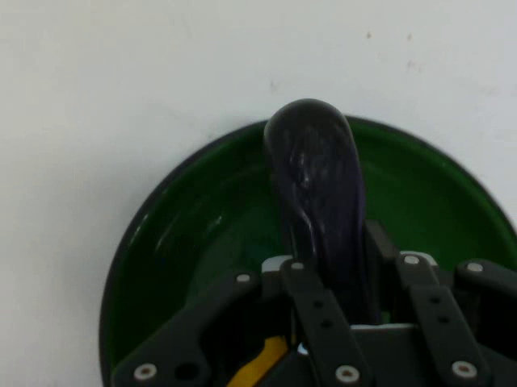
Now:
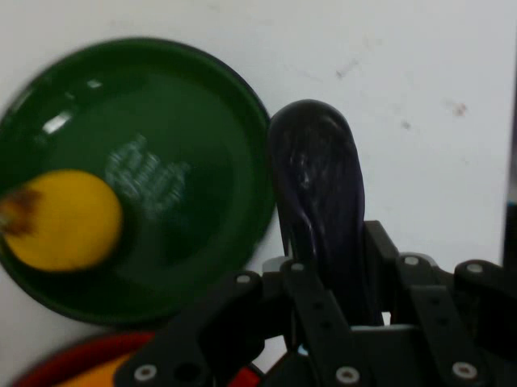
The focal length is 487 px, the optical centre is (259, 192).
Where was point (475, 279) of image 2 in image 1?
on the gripper
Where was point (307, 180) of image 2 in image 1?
moved
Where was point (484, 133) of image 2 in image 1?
out of view
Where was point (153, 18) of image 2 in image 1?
[334, 86]
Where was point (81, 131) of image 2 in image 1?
[235, 250]
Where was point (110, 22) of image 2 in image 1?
[273, 89]
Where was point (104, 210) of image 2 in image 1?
out of view
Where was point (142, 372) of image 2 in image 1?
on the gripper
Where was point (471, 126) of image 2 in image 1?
out of view
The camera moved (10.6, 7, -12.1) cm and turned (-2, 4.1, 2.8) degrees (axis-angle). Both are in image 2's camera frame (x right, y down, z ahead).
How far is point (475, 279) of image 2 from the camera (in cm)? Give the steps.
Match in image 1: it moves with the camera, so can't triangulate
Depth ≈ 14.1 cm
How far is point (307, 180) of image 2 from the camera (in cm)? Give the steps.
Match in image 1: it moved, so can't triangulate
Depth ≈ 18.4 cm
